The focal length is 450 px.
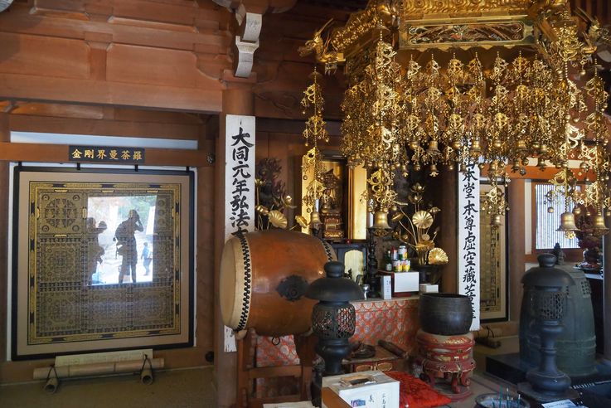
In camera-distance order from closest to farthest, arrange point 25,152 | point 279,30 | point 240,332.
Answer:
point 240,332, point 279,30, point 25,152

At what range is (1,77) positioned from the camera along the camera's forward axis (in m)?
3.07

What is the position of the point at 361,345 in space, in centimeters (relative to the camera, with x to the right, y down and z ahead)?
(49, 124, 391)

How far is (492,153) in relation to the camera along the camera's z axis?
374 centimetres

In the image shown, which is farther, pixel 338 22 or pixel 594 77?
pixel 338 22

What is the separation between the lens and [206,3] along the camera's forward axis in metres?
3.47

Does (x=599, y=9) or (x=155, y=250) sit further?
(x=155, y=250)

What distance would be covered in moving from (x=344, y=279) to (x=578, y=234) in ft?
18.9

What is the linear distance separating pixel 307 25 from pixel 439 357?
3.15 m

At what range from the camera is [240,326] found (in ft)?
10.00

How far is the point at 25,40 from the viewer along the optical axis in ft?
10.3

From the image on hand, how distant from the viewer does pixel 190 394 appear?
171 inches

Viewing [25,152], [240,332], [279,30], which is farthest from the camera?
[25,152]

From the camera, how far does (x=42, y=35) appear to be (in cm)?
319

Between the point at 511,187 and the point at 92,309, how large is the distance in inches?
221

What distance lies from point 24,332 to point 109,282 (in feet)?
3.10

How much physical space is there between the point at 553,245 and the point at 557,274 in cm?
407

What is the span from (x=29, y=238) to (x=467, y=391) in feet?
15.2

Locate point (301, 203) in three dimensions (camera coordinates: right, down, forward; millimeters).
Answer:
(-42, -4, 4570)

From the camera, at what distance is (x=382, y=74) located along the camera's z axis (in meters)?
2.72

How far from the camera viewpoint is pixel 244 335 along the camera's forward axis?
310 centimetres

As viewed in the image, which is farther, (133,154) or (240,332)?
(133,154)

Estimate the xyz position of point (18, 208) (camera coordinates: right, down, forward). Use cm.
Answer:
(-301, 5, 469)
